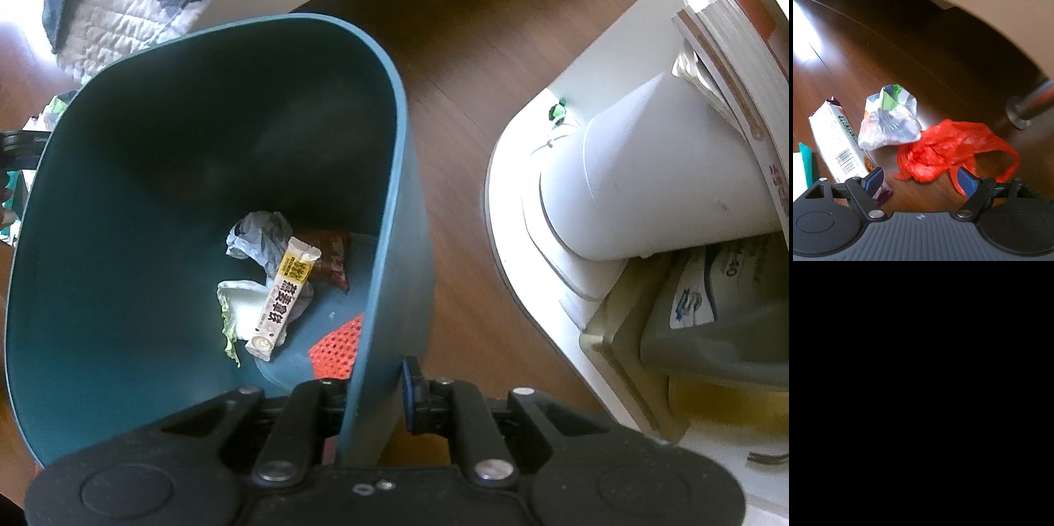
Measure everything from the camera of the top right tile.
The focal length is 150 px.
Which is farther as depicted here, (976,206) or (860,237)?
(976,206)

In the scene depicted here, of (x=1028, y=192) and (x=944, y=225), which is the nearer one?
(x=944, y=225)

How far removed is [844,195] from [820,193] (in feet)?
0.06

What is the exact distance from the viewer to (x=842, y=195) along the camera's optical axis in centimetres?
8.5

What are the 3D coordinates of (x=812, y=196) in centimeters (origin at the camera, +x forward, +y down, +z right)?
(6.7, 3.9, -6.7)

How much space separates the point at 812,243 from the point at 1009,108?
0.35 meters

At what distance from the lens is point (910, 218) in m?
0.06

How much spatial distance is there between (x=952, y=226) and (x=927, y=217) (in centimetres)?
1.3

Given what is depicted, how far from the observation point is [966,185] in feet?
0.37

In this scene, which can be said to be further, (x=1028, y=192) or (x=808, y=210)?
(x=1028, y=192)

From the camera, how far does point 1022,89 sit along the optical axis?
303mm

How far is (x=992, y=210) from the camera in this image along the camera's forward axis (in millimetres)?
60

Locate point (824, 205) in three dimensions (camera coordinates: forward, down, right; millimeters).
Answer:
(56, 36, -48)

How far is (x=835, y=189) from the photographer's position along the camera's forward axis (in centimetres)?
8.4

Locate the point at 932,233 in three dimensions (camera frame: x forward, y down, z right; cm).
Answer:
(4.9, 3.9, 0.4)

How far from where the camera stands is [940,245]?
43mm

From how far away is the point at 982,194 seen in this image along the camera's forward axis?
7.9 centimetres

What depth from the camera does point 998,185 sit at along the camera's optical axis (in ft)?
0.31

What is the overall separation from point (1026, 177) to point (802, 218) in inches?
13.50

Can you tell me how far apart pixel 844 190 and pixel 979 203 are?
84 mm

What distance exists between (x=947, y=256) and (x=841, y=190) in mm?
79
